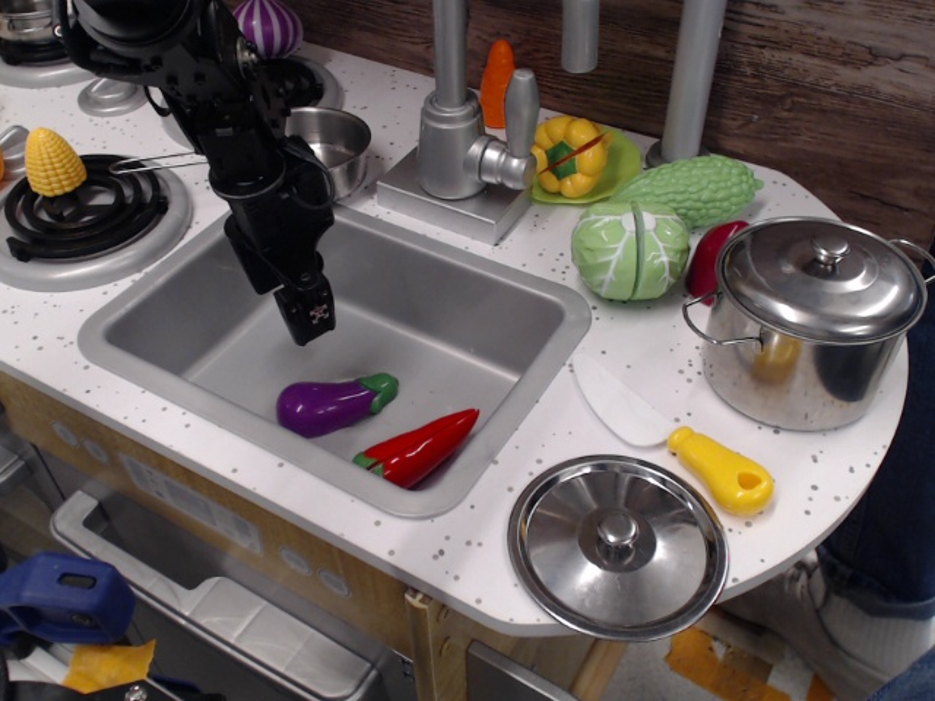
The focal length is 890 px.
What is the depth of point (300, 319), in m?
0.50
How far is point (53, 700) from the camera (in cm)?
26.5
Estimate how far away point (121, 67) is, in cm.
36.4
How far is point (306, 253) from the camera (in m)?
0.48
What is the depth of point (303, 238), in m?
0.49
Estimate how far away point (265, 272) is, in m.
0.55
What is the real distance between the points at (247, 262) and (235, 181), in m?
0.09
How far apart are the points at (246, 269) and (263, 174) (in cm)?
10.1
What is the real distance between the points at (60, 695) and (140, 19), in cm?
23.3
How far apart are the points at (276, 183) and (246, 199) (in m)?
0.02
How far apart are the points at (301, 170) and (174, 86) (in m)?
0.09
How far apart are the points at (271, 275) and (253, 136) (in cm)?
13.5
